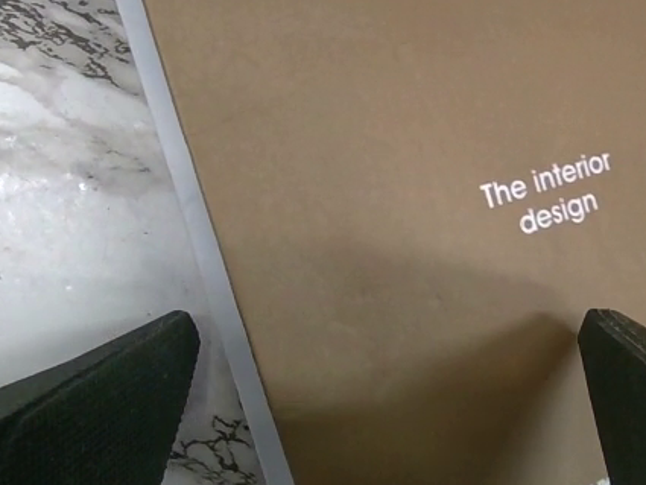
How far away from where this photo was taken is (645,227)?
6.13 inches

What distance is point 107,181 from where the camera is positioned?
161 mm

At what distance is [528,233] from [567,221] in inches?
0.45

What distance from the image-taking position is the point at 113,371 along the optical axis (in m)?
0.116

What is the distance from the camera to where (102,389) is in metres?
0.112

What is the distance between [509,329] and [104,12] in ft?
0.393

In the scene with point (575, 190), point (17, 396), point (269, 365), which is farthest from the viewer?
point (575, 190)

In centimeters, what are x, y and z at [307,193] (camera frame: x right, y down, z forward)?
(-0.3, -1.0, 13.4)

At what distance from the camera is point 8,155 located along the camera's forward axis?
0.156 metres

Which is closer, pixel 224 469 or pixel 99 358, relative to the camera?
pixel 99 358

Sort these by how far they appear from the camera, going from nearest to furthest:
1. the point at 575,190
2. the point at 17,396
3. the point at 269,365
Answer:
the point at 17,396
the point at 269,365
the point at 575,190

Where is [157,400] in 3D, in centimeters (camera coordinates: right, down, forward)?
(-3.2, 3.1, 13.4)

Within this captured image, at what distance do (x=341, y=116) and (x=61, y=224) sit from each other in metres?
0.070

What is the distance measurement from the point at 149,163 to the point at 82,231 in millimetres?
22

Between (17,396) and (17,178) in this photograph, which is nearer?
(17,396)

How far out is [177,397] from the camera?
14.6 cm

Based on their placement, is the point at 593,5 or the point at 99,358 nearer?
the point at 99,358

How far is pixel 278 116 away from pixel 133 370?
55mm

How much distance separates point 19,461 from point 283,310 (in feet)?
0.176

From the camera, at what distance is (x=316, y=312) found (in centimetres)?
13.3

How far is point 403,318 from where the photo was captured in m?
0.138

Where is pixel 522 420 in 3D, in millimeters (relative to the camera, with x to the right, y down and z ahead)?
(45, 40, 144)

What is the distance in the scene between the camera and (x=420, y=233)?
140mm
